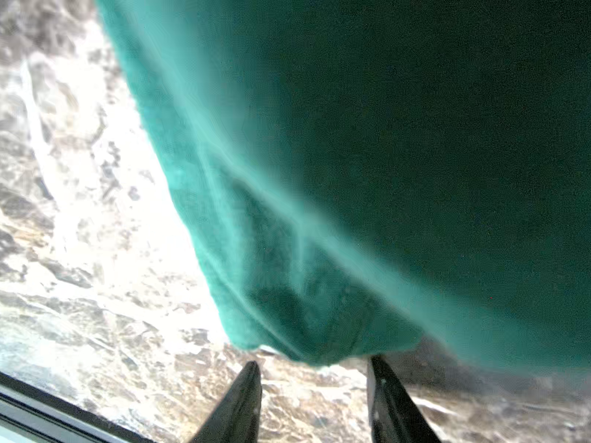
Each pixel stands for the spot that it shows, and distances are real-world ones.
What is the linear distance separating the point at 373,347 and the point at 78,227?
12.1 centimetres

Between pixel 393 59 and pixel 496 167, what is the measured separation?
0.038 m

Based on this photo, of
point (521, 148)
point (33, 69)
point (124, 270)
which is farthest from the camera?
point (124, 270)

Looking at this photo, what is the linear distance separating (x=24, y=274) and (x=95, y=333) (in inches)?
1.55

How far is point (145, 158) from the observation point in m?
0.083

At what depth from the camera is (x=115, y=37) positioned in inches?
2.77

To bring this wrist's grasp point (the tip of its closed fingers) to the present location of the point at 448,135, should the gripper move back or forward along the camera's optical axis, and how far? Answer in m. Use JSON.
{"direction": "back", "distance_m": 0.032}

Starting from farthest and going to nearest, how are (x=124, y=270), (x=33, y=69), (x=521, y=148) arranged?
(x=124, y=270) → (x=33, y=69) → (x=521, y=148)

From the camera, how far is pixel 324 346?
0.299 feet

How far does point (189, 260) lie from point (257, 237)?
0.098 feet

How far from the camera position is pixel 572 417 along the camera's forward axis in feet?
0.260

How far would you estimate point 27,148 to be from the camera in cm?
9.4

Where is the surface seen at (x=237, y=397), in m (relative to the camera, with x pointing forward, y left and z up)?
(0.073, 0.017, -0.048)

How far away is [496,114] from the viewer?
0.191 feet

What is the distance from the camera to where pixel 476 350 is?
0.082m

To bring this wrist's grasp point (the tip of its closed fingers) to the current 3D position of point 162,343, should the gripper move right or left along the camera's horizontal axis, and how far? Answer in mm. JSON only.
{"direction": "left", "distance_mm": 68}

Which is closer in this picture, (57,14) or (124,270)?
(57,14)

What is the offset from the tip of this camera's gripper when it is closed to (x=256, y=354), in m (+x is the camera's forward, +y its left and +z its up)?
(0.011, 0.024, 0.000)

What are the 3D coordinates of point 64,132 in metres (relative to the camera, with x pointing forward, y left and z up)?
(0.088, 0.076, 0.027)

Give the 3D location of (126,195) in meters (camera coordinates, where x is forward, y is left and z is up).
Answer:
(0.091, 0.058, 0.008)

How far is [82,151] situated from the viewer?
89 mm

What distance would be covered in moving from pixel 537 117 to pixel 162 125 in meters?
0.101

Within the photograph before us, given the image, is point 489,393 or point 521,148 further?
point 489,393

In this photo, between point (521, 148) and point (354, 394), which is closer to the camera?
point (521, 148)

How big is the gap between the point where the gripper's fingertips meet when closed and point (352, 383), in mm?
19

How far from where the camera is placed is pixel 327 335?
0.293 feet
